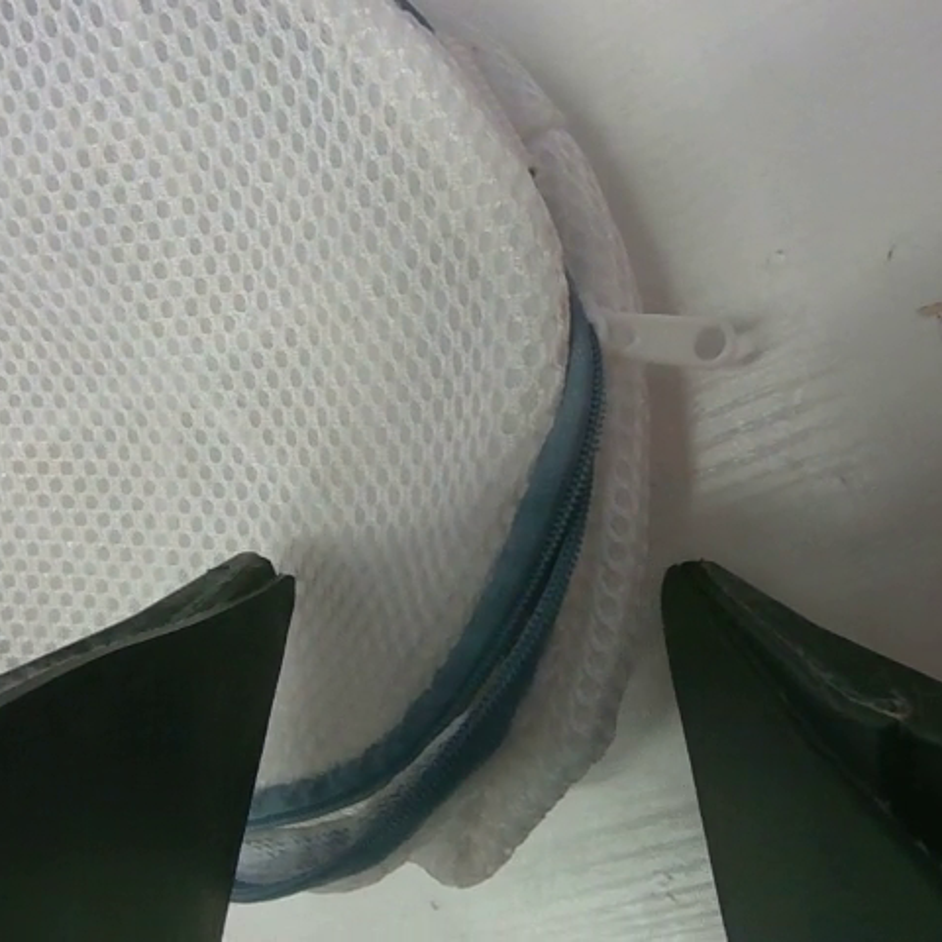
The along-axis distance from the fingertips to the seemingly closed laundry bag at column 156, row 352 works out to 2.6 centimetres.
The off-center distance of the seemingly closed laundry bag at column 156, row 352 from the gripper centerline is 5.4 centimetres left.
